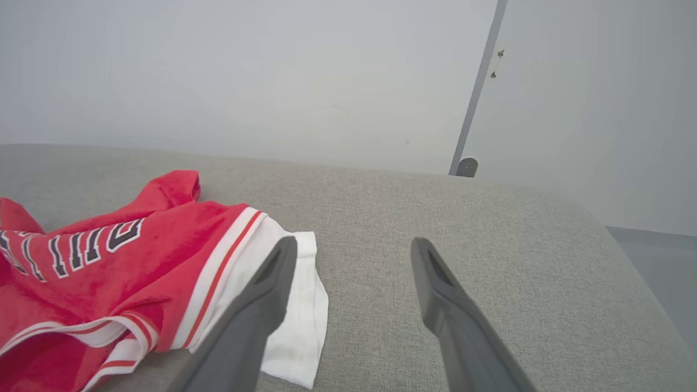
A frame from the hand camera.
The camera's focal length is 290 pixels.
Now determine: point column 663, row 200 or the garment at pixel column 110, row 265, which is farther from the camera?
point column 663, row 200

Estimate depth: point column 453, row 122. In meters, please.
0.564

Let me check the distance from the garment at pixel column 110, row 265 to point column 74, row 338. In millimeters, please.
56

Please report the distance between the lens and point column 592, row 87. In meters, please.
0.549

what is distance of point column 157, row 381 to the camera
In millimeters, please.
192

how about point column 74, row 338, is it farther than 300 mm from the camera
No

